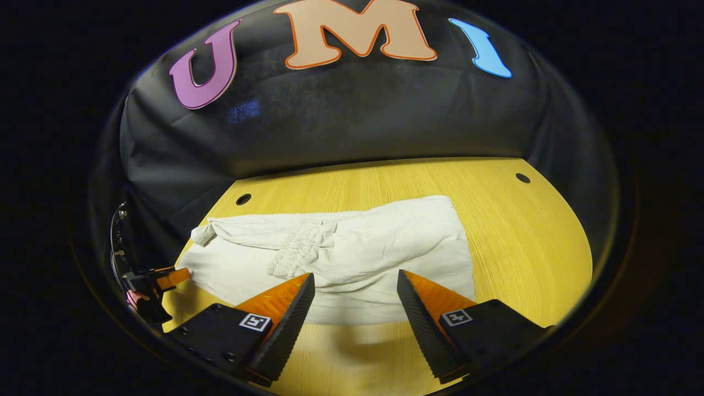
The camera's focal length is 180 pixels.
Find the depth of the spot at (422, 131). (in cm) 41.5
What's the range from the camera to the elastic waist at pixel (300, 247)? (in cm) 24.5
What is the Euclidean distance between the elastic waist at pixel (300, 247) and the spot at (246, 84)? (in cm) 46.4
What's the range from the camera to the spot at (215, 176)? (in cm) 54.5
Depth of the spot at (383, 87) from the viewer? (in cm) 32.8
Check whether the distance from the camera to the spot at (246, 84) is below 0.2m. no
